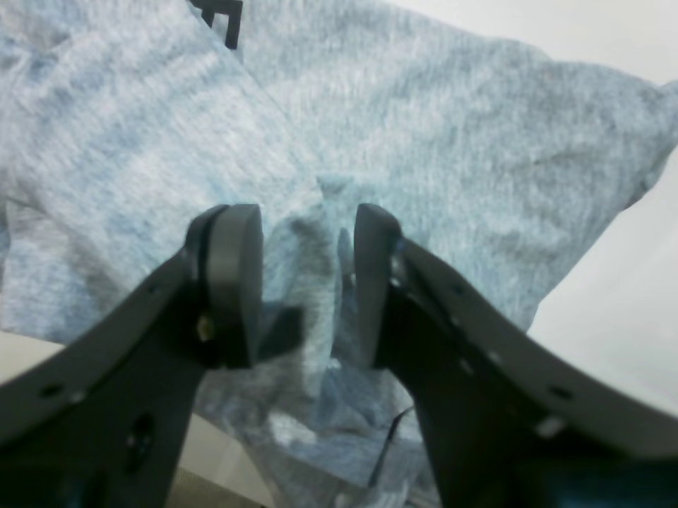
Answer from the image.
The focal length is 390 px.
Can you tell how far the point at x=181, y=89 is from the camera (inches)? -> 5.3 in
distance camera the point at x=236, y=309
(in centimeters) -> 8.3 cm
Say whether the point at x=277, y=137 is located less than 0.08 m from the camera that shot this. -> no
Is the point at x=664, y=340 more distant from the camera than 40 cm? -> no
